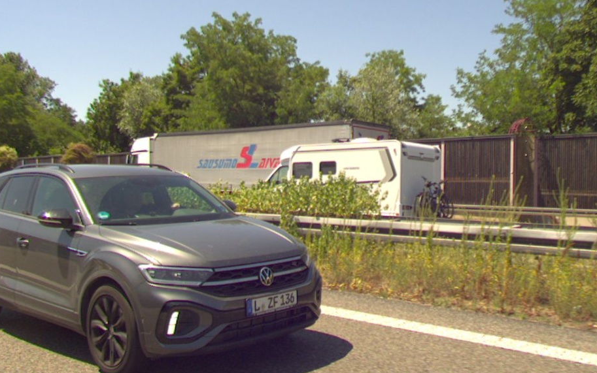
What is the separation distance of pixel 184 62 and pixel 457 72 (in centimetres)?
2808

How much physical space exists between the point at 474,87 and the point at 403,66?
1396cm

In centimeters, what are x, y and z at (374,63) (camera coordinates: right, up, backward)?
(600, 948, -5088)

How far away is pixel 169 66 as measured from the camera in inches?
2098

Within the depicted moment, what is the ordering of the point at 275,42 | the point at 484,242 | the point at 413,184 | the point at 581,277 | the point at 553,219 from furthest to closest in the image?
the point at 275,42 > the point at 413,184 > the point at 553,219 > the point at 484,242 > the point at 581,277

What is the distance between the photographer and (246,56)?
138 ft

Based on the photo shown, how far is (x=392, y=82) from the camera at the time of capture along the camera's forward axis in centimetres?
4404

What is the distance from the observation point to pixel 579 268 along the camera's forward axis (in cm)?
766

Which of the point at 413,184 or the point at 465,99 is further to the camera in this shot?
the point at 465,99

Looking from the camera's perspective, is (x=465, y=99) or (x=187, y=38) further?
(x=187, y=38)

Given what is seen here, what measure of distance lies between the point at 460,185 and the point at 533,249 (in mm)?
9642

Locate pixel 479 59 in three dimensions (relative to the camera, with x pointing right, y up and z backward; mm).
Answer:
(9065, 6203, -32054)

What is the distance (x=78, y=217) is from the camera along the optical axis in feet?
25.3

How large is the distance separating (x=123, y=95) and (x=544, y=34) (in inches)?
1332

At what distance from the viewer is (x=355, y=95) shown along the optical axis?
154 ft

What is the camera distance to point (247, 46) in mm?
44016

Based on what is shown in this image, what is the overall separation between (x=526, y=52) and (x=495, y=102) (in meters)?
3.79

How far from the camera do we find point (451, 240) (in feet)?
27.9

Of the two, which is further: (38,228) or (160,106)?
(160,106)

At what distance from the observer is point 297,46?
47749mm

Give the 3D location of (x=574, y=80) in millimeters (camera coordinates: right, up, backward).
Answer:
(12461, 4647, -28746)

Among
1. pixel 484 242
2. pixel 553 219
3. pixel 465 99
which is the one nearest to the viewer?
pixel 484 242

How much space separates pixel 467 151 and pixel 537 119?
1546cm
